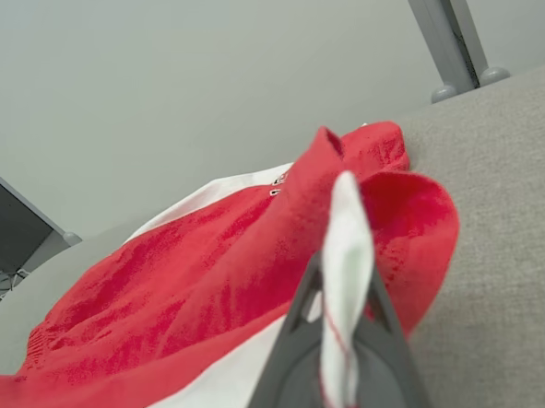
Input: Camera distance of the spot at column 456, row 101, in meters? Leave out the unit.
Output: 0.341
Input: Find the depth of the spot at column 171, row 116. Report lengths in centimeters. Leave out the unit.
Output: 84.4
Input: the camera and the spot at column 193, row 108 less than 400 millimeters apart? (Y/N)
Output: N
